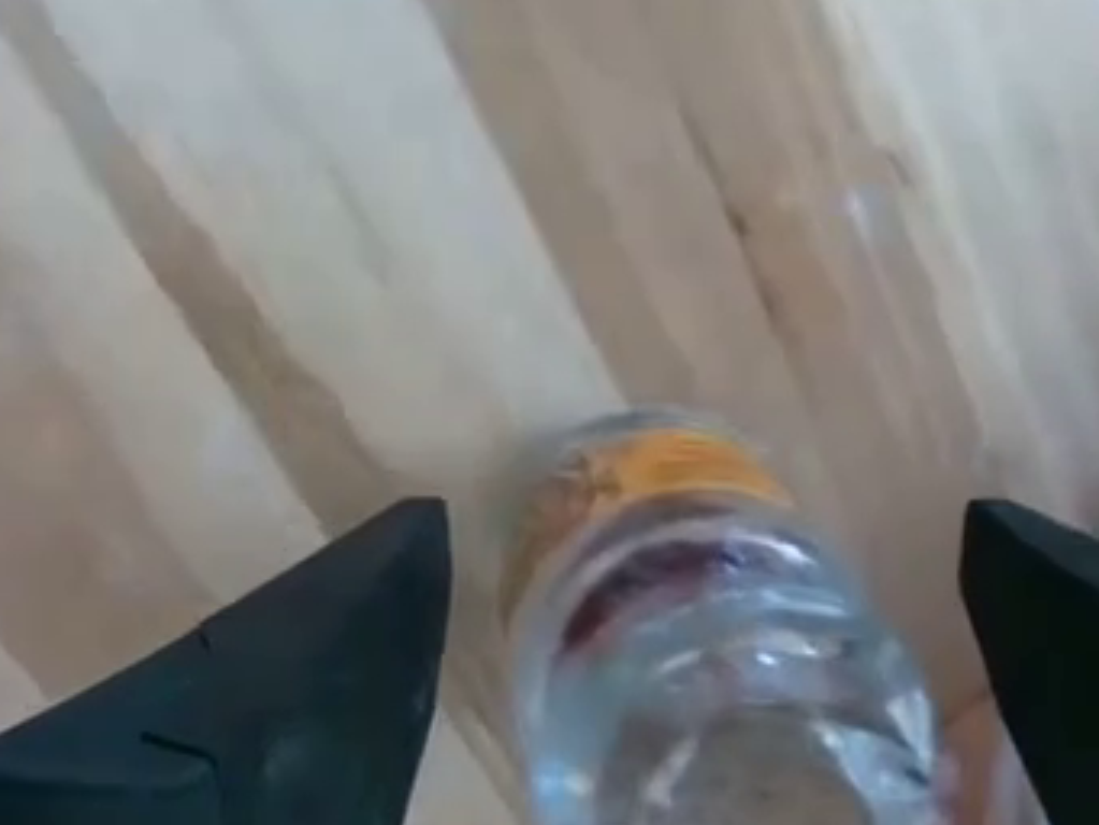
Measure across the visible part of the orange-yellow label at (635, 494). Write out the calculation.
True size ~ 3.2 cm
Endpoints: (517, 542), (744, 451)
Size in pixels = sqrt((744 - 517)**2 + (542 - 451)**2) = 245 px
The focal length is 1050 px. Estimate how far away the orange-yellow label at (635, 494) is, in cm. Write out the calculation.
Depth = focal length * true size / size in pixels = 1050 * 3.2 / 245 = 13.7 cm
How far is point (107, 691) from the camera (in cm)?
6.6
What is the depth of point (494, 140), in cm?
13.2
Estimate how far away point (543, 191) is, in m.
0.135
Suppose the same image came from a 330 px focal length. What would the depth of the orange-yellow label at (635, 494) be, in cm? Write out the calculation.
Depth = focal length * true size / size in pixels = 330 * 3.2 / 245 = 4.3 cm
